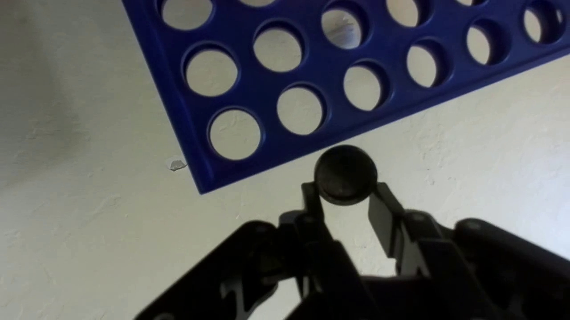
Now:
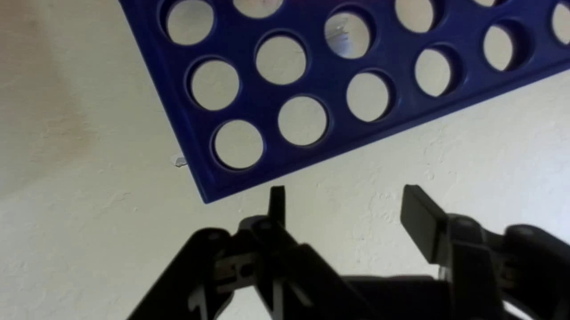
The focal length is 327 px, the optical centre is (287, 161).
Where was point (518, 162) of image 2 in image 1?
[515, 168]
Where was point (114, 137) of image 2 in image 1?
[105, 139]
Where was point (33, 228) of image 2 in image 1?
[12, 236]
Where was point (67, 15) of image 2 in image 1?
[60, 14]
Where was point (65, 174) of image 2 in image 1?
[51, 177]
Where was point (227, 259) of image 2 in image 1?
on the gripper
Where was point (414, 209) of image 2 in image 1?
on the gripper
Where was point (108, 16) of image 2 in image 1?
[103, 15]
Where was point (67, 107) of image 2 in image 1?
[57, 107]
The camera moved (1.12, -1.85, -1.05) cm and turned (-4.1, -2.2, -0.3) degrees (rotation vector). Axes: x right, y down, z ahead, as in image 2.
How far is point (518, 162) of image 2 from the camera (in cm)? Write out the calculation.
In image 1: (515, 168)
Lens distortion: small
Without the rotation = (515, 168) rotated by (4.1, 2.2, 0.3) degrees = (534, 146)
Shift in x = 534 − 518 = 16 px
Pixels from centre = 534 − 287 = 247 px
Depth = (focal length × move right − pixels from centre × move ahead) / shift = (327 × 1.12 − 247 × (-1.05)) / 16 = (366.24 − (-259.35)) / 16 = 625.59 / 16 = 39.1 cm
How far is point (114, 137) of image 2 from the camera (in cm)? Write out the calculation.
In image 1: (105, 139)
Lens distortion: small
Without the rotation = (105, 139) rotated by (4.1, 2.2, 0.3) degrees = (120, 115)
Shift in y = 115 − 137 = -22 px
Pixels from centre = 115 − 161 = -46 px
Depth = (focal length × move down − pixels from centre × move ahead) / shift = (327 × (-1.85) − (-46) × (-1.05)) / (-22) = (-604.95 − 48.3) / (-22) = -653.25 / (-22) = 29.7 cm
